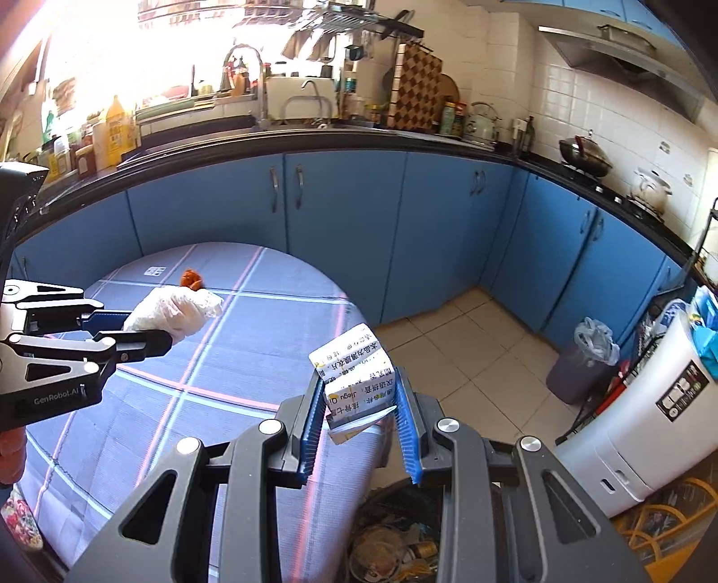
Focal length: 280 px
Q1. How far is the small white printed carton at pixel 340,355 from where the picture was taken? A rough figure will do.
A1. Approximately 5 inches.

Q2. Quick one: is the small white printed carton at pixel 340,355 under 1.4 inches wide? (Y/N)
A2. Y.

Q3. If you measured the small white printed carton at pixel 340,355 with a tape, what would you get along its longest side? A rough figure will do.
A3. Approximately 1 inch.

